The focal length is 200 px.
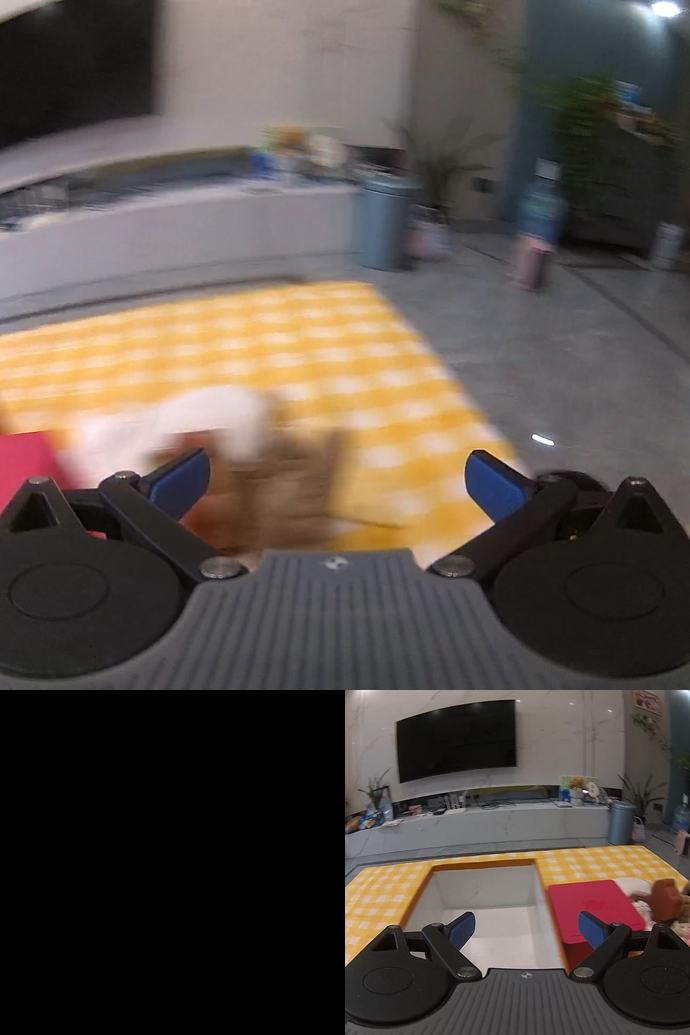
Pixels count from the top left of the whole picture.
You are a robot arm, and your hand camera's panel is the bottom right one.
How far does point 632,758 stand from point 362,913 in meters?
2.434

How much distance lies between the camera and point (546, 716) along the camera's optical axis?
147.1 centimetres

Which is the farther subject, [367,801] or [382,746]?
[367,801]

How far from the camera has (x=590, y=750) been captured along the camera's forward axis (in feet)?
5.364

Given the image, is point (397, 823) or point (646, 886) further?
point (397, 823)

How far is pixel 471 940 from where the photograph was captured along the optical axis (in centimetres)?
33.9

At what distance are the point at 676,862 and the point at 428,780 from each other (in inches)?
95.08

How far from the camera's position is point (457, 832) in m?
1.711

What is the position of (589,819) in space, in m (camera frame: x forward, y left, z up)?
(1.721, -0.664, 0.404)

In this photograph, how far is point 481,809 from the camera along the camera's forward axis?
169.9 centimetres

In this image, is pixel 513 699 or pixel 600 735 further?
pixel 600 735

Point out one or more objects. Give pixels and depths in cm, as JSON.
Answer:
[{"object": "brown plush", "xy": [666, 900], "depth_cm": 25.2}, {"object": "yellow checked cloth", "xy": [592, 860], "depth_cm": 59.3}, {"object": "red box", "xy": [592, 905], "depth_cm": 24.6}, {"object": "grey bin", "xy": [621, 823], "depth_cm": 154.9}, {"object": "marble TV bench", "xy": [472, 828], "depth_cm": 170.7}, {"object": "open white bin", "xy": [486, 902], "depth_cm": 41.2}]

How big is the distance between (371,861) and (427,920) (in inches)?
72.90

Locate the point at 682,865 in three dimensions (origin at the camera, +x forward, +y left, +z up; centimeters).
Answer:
(126.4, -141.5, -1.7)

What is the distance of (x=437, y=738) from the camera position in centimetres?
142.6

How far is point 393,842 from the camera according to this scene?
170.2cm

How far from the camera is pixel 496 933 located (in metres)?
0.354

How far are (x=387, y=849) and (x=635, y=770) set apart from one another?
2770 millimetres
